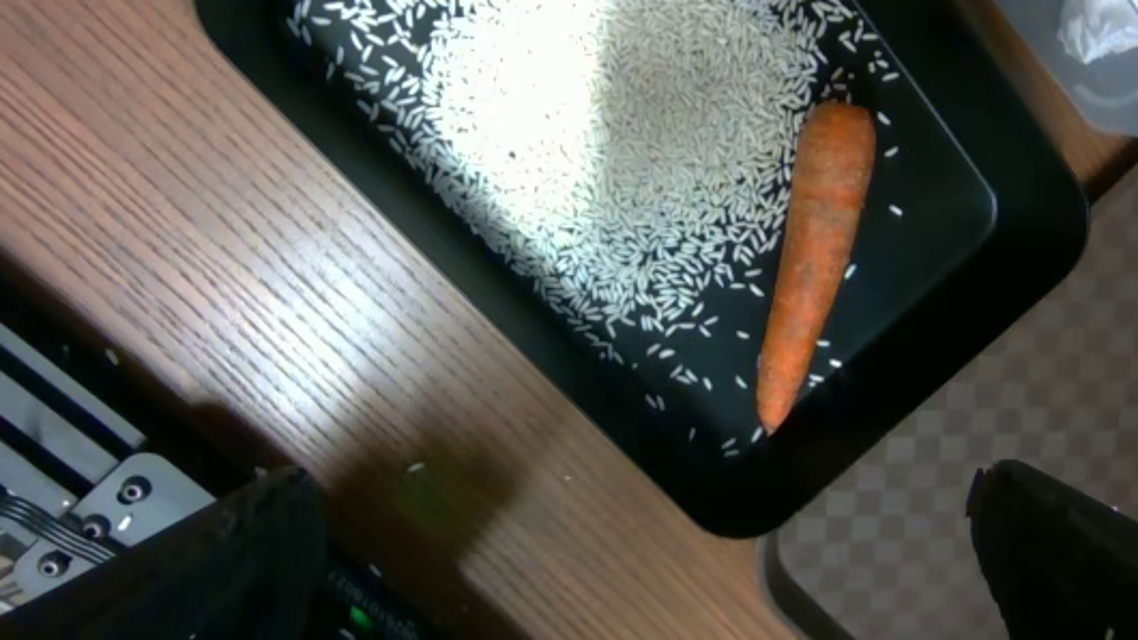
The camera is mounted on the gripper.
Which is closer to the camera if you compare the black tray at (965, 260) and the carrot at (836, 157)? The carrot
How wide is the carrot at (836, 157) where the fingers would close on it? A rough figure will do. 2 cm
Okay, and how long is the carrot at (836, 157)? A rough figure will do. 12 cm
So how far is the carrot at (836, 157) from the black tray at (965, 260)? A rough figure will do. 9 cm
